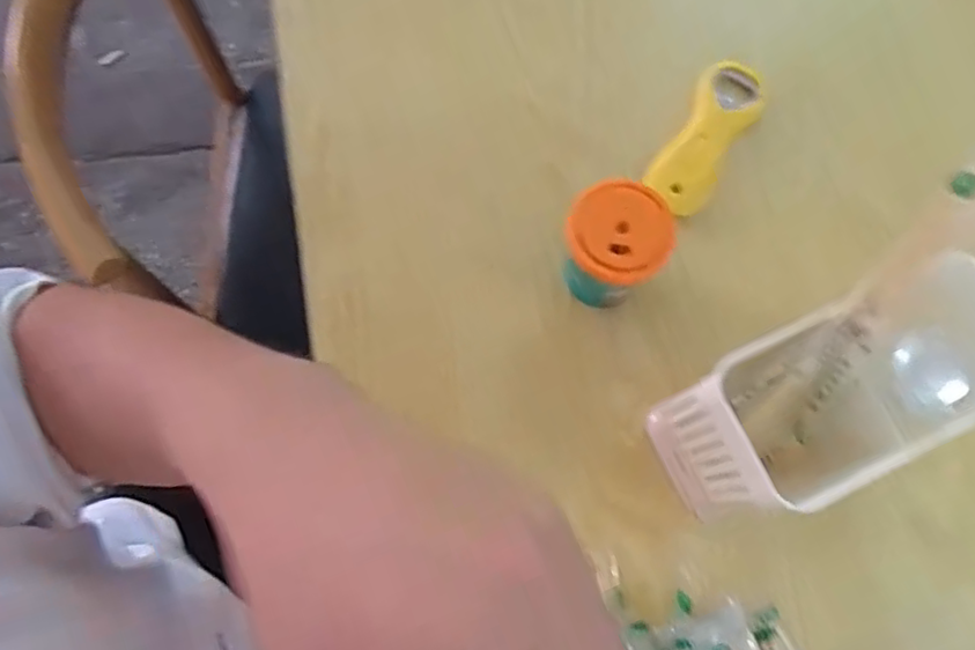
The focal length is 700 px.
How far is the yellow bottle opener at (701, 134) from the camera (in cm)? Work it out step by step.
Endpoints: (750, 68), (666, 205)
Actual size ≈ 11.1 cm
Size in pixels = √((750 - 666)² + (205 - 68)²) = 161 px
Distance from the camera = focal length · actual size / size in pixels = 700 · 11.1 / 161 = 48.3 cm
